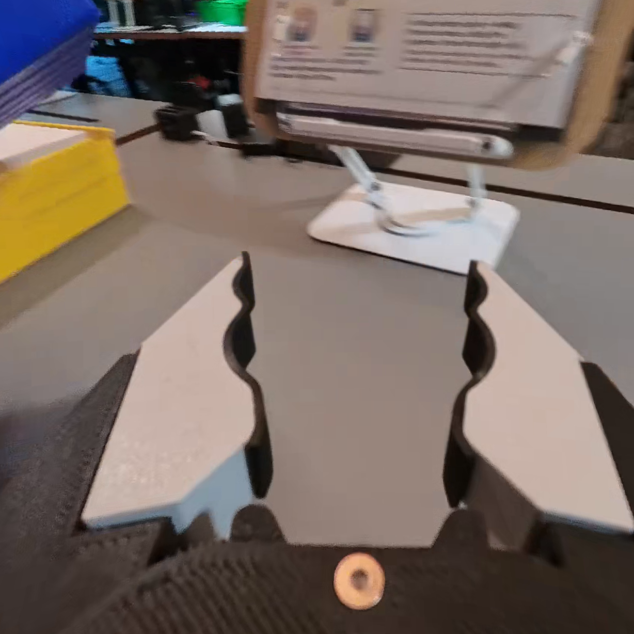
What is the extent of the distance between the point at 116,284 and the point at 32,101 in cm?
20.4

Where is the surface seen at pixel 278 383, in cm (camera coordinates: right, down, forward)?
(-2.8, 5.2, 34.1)

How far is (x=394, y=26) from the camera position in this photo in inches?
12.80

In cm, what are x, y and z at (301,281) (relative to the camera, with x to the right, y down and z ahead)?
(-1.3, -3.8, 43.7)

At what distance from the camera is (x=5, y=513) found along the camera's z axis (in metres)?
0.068

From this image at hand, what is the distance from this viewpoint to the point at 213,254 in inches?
19.61

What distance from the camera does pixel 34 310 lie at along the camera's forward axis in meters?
0.455

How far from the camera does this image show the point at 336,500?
265 mm

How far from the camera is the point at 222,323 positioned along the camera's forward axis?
0.102 meters

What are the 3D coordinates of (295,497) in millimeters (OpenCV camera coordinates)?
(-11, 112, 270)

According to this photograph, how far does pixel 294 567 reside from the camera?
5.4cm

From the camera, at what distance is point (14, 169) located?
0.481 meters

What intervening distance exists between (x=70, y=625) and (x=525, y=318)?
0.316ft

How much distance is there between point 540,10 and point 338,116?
0.177 m

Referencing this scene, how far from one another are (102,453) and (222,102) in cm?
82.7

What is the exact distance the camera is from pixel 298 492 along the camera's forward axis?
27.3 cm
